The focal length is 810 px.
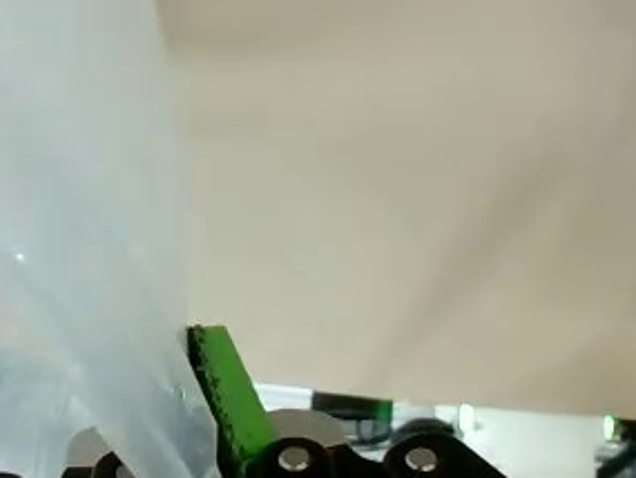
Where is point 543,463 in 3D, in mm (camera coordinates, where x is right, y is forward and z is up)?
(196, 658, -190)

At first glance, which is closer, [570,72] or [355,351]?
[570,72]

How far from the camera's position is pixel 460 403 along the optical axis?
0.56 m

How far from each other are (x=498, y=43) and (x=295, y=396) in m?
0.33

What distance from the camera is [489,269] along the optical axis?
419 mm

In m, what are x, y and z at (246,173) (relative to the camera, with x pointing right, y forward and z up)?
(-0.032, 0.368, 0.030)

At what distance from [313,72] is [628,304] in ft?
0.79

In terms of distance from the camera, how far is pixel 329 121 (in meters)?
0.34

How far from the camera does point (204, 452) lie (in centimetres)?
11.7

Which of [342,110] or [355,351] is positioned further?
[355,351]

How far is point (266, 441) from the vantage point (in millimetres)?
120

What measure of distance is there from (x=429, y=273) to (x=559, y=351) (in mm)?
122

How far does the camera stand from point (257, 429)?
0.12 m

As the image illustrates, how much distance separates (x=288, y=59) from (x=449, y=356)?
25.4cm

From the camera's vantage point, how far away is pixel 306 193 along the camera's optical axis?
0.38 m

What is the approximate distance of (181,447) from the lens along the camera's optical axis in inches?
4.45

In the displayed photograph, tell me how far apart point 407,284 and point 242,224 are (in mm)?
98

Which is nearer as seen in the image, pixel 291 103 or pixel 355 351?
pixel 291 103

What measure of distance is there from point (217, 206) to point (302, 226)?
0.140 feet

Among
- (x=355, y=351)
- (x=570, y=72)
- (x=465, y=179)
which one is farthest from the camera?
(x=355, y=351)

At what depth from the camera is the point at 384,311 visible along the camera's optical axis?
0.46 metres

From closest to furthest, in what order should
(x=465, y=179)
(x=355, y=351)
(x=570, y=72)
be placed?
(x=570, y=72)
(x=465, y=179)
(x=355, y=351)

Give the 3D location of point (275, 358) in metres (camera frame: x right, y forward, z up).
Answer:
(-0.026, 0.515, -0.076)
